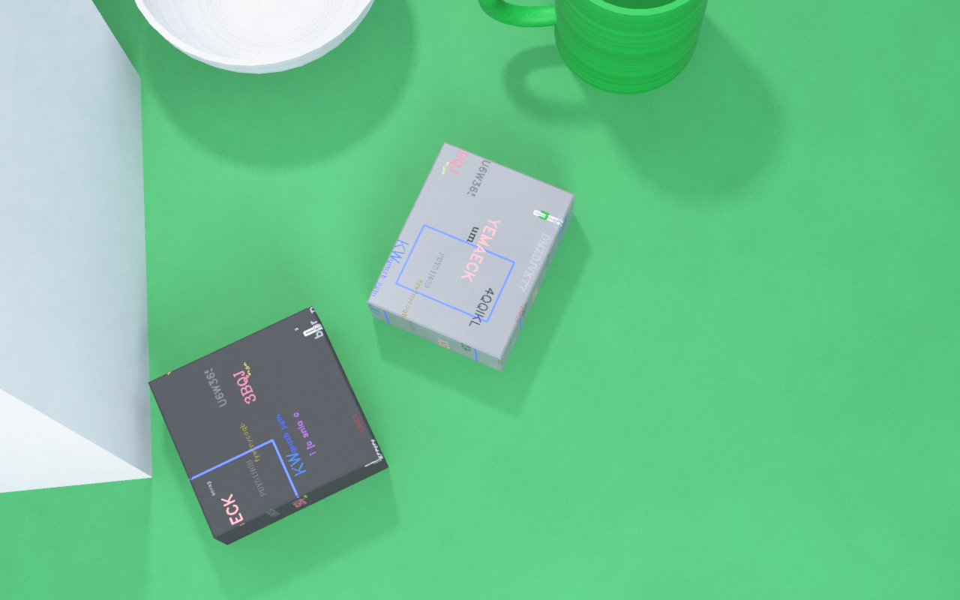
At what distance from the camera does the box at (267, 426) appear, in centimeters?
~60.7 cm

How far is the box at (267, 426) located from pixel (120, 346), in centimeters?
~7.2 cm

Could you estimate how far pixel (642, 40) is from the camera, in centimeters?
~62.1 cm

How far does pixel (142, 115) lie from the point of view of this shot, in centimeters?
~68.3 cm

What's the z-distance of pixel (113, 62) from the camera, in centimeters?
~63.9 cm

